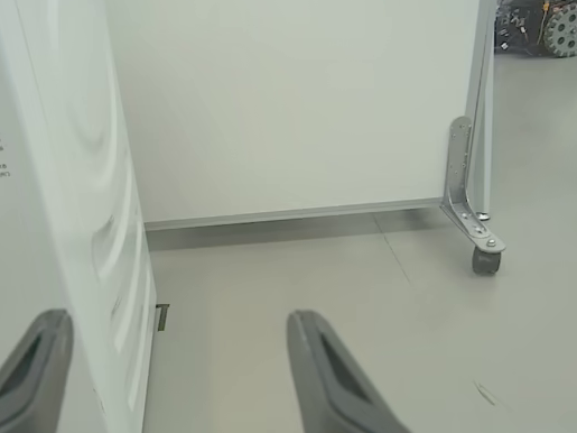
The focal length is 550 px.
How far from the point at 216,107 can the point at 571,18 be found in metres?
1.887

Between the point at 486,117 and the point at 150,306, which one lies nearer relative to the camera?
the point at 150,306

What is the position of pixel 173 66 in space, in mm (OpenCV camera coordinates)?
(-191, -245, 944)

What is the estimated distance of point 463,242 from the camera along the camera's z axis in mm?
1127

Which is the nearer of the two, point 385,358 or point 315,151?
point 385,358

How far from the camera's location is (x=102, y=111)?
2.231 feet

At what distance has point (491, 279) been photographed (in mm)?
1007

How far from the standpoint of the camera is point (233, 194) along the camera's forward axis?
41.52 inches

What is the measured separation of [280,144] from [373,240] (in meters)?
0.278

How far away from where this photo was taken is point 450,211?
1.124 metres

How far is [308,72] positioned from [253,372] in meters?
0.502

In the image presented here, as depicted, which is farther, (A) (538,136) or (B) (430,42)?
(A) (538,136)

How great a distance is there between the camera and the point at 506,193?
1.317 m

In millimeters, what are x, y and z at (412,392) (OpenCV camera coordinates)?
(165, 233, 758)

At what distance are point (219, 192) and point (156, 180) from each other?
11.9cm

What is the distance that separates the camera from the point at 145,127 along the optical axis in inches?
38.35

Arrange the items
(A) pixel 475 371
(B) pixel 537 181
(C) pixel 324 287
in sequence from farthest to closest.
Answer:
1. (B) pixel 537 181
2. (C) pixel 324 287
3. (A) pixel 475 371

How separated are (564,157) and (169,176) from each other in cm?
96.1

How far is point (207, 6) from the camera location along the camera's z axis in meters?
0.917

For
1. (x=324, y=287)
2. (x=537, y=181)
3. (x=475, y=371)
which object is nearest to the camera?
(x=475, y=371)

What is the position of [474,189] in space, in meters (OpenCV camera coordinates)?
(0.330, -0.043, 1.131)

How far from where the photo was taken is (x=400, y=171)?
1091 mm

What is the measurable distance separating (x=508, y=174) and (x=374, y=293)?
59.5 cm
